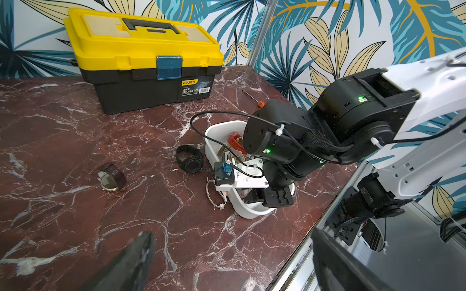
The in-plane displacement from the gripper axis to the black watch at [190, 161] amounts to 9.9 cm left and 11.5 cm down.
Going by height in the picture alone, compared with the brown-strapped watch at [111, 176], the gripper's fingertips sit lower.
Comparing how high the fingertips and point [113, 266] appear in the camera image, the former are higher.
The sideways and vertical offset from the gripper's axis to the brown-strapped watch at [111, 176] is 21.5 cm left and 8.9 cm down.
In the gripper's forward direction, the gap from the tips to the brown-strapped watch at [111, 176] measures 17.2 cm.
